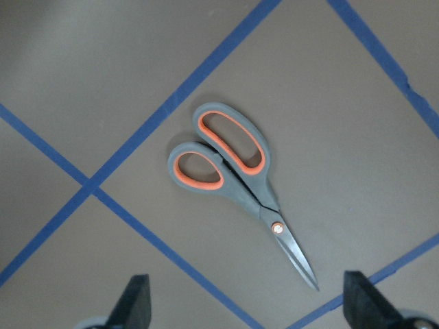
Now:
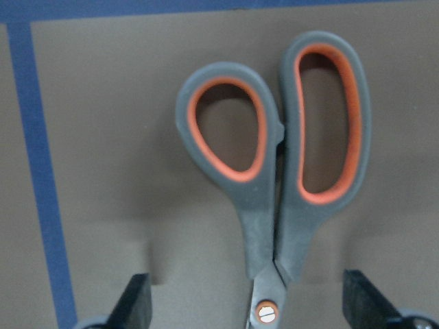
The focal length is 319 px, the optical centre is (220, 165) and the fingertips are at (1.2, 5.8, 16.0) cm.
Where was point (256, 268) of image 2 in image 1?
[257, 213]
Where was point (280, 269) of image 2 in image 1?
[269, 206]
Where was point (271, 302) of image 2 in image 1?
[276, 222]
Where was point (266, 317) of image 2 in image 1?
[278, 230]
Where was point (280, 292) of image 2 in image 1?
[276, 215]
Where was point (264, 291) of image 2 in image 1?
[269, 220]
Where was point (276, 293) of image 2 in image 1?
[274, 217]
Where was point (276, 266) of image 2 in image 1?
[265, 206]
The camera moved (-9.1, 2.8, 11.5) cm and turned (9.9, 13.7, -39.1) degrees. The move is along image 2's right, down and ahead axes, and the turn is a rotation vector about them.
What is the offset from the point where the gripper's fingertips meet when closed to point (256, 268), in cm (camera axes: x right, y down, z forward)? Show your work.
Same point in image 1: (257, 213)
Lens distortion: small
Without the rotation = (257, 213) rotated by (-9.9, -13.7, 39.1) degrees = (126, 256)
Shift in x = 126 - 256 = -130 px
Pixels from centre = 126 - 220 = -94 px
Depth = (focal length × move right - pixels from centre × move ahead) / shift = (319 × (-9.1) - (-94) × 11.5) / (-130) = (-2902.9 - (-1081)) / (-130) = -1821.9 / (-130) = 14.0 cm
Right of the camera = (x - centre x) × depth / focal length = (256 - 220) × 14.0 / 319 = 1.6 cm
Down from the camera = (y - centre y) × depth / focal length = (268 - 165) × 14.0 / 319 = 4.5 cm
From the fingertips = (right, down, depth) - fingertips = (1.6, 4.5, 14.0) - (1.2, 5.8, 16.0) = (0.4, -1.3, -2.0) cm
If I closed now, would that point be between the fingertips? maybe
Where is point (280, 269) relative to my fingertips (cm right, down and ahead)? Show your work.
Same point in image 1: (269, 206)
Lens distortion: small
Without the rotation = (269, 206) rotated by (-9.9, -13.7, 39.1) degrees = (141, 257)
Shift in x = 141 - 280 = -139 px
Pixels from centre = 141 - 220 = -79 px
Depth = (focal length × move right - pixels from centre × move ahead) / shift = (319 × (-9.1) - (-79) × 11.5) / (-139) = (-2902.9 - (-908.5)) / (-139) = -1994.4 / (-139) = 14.3 cm
Right of the camera = (x - centre x) × depth / focal length = (280 - 220) × 14.3 / 319 = 2.7 cm
Down from the camera = (y - centre y) × depth / focal length = (269 - 165) × 14.3 / 319 = 4.7 cm
From the fingertips = (right, down, depth) - fingertips = (2.7, 4.7, 14.3) - (1.2, 5.8, 16.0) = (1.5, -1.1, -1.7) cm
If I closed now, would that point be between the fingertips? maybe
